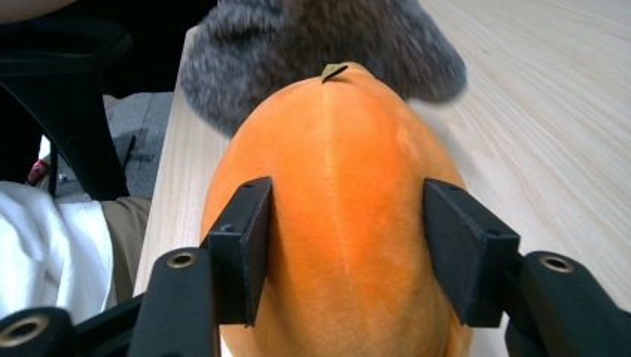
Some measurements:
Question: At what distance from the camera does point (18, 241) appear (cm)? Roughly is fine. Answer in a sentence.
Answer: Its depth is about 26 cm.

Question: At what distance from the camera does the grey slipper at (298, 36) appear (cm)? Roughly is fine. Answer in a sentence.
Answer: Its depth is about 18 cm.

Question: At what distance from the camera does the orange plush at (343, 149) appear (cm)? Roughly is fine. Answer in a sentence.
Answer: Its depth is about 10 cm.

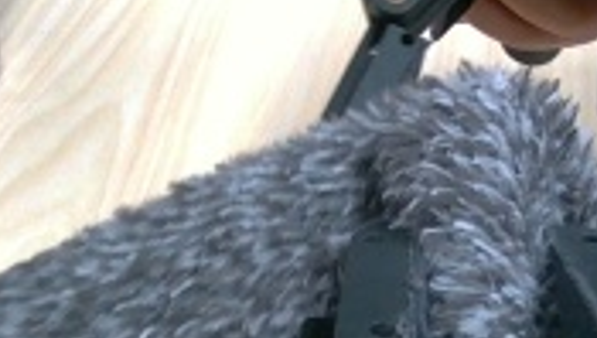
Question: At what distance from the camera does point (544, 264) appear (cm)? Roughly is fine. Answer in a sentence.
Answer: Its depth is about 9 cm.

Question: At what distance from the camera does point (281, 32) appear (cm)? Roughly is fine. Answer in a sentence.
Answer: Its depth is about 37 cm.

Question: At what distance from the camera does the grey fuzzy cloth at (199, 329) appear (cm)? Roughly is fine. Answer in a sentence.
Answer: Its depth is about 10 cm.

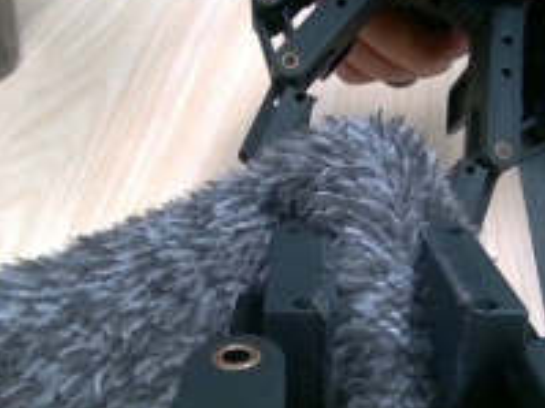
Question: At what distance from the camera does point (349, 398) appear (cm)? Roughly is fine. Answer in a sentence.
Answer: Its depth is about 8 cm.

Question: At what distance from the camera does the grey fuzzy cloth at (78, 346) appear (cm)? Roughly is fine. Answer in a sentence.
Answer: Its depth is about 9 cm.

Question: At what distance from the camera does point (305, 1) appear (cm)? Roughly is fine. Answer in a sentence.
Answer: Its depth is about 19 cm.

